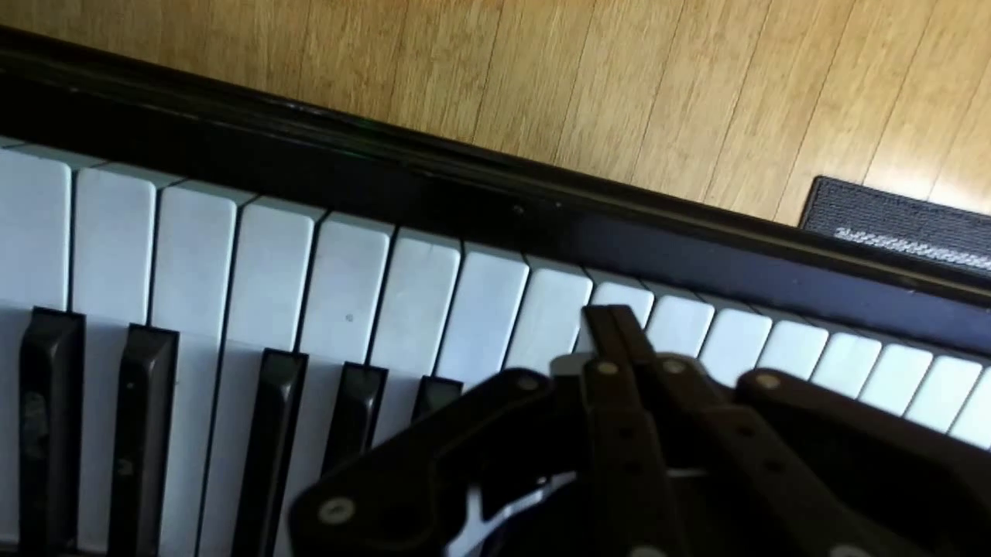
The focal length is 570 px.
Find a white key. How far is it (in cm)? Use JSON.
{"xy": [493, 268], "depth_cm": 18.9}
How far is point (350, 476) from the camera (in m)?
0.09
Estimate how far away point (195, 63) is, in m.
0.86
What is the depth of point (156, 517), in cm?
20.6
